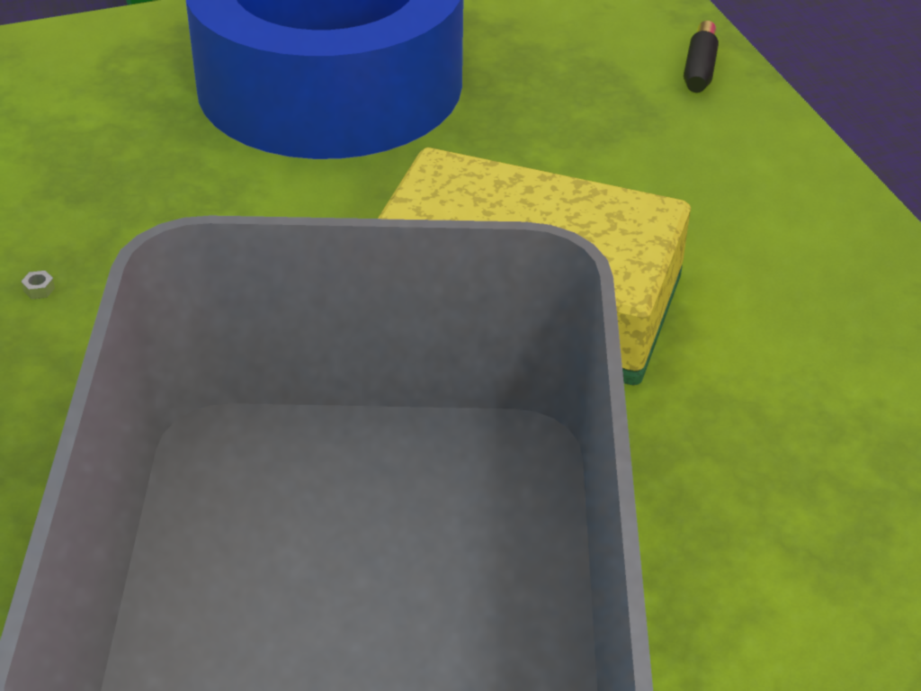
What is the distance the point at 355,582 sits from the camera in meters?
0.444

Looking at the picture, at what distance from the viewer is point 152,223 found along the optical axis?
576 mm

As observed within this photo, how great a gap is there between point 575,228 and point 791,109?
0.167 meters

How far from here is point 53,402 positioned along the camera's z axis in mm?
503

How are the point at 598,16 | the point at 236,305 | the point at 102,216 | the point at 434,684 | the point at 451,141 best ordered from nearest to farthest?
the point at 434,684
the point at 236,305
the point at 102,216
the point at 451,141
the point at 598,16

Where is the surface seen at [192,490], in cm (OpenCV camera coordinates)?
(-8.4, 4.5, 47.0)

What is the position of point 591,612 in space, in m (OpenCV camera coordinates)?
(0.038, 0.077, 0.437)

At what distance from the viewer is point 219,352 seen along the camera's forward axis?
19.03 inches

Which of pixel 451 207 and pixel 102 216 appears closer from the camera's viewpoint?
pixel 451 207

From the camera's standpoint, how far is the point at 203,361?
485 mm

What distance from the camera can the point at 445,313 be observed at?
47.1cm

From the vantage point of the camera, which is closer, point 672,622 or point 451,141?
point 672,622

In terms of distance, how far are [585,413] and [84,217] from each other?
0.223m

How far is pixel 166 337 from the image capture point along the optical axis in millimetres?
470

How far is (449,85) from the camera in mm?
624

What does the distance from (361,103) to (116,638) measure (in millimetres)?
251

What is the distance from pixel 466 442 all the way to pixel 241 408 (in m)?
0.076
